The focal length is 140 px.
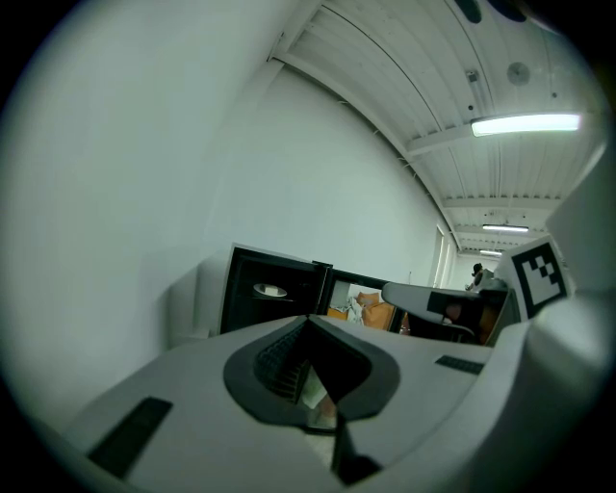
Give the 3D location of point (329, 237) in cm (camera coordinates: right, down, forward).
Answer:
(18.4, -6.9, 118.7)

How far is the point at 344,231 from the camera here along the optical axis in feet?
4.12

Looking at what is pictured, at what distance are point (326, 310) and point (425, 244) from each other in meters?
2.76

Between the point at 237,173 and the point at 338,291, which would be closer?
the point at 338,291

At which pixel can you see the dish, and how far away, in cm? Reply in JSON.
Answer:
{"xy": [270, 291], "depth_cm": 59.0}

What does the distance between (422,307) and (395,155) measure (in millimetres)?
2311

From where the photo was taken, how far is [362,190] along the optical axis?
1342 millimetres

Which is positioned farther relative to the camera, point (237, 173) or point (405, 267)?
point (405, 267)

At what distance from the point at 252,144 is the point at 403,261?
2208mm

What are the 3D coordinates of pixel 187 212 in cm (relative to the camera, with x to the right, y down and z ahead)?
(-68.9, -19.2, 68.3)

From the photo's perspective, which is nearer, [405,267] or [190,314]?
[190,314]

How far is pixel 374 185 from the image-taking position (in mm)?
1437

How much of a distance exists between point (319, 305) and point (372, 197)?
1.30 metres

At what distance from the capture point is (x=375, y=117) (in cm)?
120.3

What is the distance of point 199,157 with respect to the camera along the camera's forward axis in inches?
26.66

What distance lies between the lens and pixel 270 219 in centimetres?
94.7

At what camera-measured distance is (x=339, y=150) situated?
118.6 cm

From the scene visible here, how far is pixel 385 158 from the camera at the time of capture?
153.3 cm
